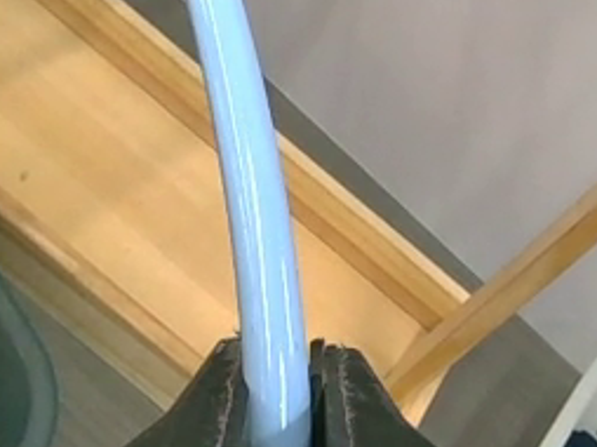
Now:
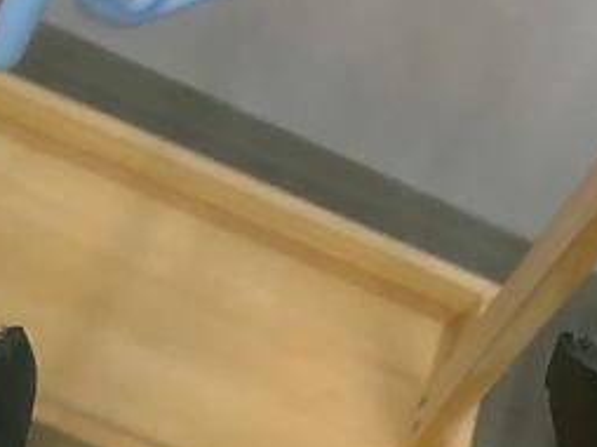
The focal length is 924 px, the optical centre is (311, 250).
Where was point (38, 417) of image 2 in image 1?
[52, 262]
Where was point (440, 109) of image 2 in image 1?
[471, 142]
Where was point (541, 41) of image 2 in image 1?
[576, 101]
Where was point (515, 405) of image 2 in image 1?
[463, 415]
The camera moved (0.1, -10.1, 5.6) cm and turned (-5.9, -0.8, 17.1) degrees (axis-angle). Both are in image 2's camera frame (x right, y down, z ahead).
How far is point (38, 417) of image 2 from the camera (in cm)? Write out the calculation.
Same point in image 1: (52, 262)
Lens distortion: small
Without the rotation = (52, 262) rotated by (5.9, 0.8, -17.1) degrees = (67, 242)
Disparity in y = 242 - 417 = -175 px
Pixels from centre = 242 - 250 = -8 px
Depth = (focal length × move down - pixels from centre × move ahead) / disparity = (924 × (-10.1) - (-8) × 5.6) / (-175) = (-9332.4 - (-44.8)) / (-175) = -9287.6 / (-175) = 53.1 cm
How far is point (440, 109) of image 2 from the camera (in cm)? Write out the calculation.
Same point in image 1: (471, 142)
Lens distortion: small
Without the rotation = (471, 142) rotated by (5.9, 0.8, -17.1) degrees = (433, 0)
Disparity in y = 0 - 109 = -109 px
Pixels from centre = 0 - 250 = -250 px
Depth = (focal length × move down - pixels from centre × move ahead) / disparity = (924 × (-10.1) - (-250) × 5.6) / (-109) = (-9332.4 - (-1400)) / (-109) = -7932.4 / (-109) = 72.8 cm
